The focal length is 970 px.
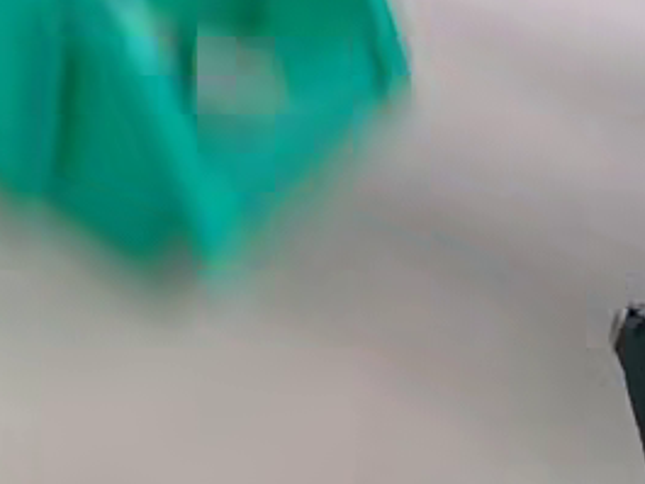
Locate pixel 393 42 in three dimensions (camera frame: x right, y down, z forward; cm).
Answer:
(2.0, -5.9, 29.4)

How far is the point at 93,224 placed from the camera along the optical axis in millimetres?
237

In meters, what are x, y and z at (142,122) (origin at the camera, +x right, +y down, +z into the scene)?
(-0.040, -0.026, 0.212)

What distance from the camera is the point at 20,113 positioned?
0.229 m

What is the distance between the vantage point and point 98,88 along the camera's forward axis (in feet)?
0.702

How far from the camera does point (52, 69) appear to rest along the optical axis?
0.713ft

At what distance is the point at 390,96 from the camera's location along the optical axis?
0.961ft

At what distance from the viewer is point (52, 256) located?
25.0 cm

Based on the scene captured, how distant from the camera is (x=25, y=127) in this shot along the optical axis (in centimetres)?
23.0

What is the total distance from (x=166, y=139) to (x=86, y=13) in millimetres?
32

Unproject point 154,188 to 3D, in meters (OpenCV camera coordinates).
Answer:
(-0.039, -0.012, 0.220)

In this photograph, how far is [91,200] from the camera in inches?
9.17

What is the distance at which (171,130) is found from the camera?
0.211 m
